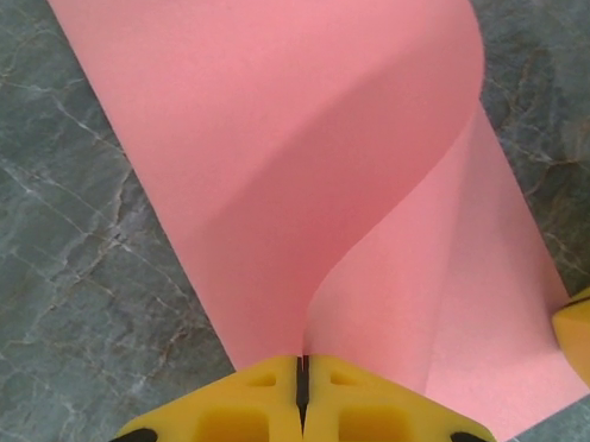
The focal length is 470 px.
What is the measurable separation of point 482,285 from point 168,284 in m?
0.09

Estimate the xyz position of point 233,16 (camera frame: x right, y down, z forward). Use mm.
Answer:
(-16, -55, 124)

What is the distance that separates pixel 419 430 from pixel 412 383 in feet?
0.24

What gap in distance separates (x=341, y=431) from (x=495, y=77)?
108 mm

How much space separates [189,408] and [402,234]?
0.08 m

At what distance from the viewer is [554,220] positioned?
136 millimetres

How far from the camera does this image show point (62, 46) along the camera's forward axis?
12.0 centimetres

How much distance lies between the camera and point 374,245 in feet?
0.43

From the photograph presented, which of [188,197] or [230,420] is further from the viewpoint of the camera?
[188,197]

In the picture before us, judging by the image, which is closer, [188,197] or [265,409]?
[265,409]

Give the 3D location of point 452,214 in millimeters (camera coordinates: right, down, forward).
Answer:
(45, -2, 133)

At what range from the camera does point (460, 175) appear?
132 mm

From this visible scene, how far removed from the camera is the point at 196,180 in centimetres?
12.4

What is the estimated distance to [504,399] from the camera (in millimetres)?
137

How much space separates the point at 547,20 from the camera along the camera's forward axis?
0.437 feet

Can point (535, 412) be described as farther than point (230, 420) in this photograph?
Yes

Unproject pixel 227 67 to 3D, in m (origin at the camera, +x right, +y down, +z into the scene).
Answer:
(-0.018, -0.041, 0.124)

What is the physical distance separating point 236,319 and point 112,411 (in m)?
0.04

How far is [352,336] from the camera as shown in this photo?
131mm

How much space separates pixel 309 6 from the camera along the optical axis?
0.411 feet
